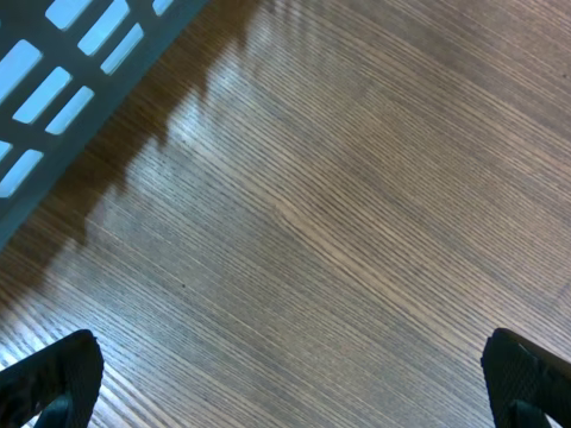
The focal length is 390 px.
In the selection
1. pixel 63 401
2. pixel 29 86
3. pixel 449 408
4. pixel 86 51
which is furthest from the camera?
pixel 449 408

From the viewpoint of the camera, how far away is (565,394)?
0.218ft

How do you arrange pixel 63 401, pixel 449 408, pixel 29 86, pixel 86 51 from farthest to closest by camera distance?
pixel 449 408
pixel 86 51
pixel 29 86
pixel 63 401

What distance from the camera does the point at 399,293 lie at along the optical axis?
218 millimetres

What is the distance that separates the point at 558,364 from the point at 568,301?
0.600 feet

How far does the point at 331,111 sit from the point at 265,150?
0.04m

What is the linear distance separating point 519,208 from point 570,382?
0.18m

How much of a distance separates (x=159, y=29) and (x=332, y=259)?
0.503 ft

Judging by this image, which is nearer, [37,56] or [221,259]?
[37,56]

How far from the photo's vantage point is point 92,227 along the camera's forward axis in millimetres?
224

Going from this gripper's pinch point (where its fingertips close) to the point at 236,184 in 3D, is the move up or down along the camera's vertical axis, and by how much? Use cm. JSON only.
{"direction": "up", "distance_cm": 5.1}

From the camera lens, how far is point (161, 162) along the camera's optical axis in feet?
0.74

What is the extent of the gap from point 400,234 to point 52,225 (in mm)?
200

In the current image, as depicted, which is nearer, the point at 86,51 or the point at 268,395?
the point at 86,51

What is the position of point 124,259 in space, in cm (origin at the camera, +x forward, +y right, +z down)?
(22.3, -9.2, 2.6)

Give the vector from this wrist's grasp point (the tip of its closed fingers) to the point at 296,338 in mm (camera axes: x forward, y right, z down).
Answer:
(122, 5, 36)

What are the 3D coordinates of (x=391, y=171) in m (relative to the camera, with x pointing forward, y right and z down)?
(0.223, 0.062, -0.025)

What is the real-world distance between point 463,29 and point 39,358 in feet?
0.85

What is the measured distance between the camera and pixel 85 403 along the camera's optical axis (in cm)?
9.0

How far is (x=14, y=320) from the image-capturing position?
221 millimetres

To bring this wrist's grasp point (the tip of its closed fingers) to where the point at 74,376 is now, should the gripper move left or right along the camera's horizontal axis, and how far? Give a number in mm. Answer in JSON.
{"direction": "left", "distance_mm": 48}

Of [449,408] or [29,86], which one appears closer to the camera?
[29,86]

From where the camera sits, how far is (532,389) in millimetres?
75

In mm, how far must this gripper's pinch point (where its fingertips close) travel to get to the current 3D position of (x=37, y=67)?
131

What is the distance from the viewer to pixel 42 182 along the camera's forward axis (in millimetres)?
209

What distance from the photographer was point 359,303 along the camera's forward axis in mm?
218

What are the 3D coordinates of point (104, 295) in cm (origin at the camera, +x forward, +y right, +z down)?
(22.1, -10.3, 4.6)
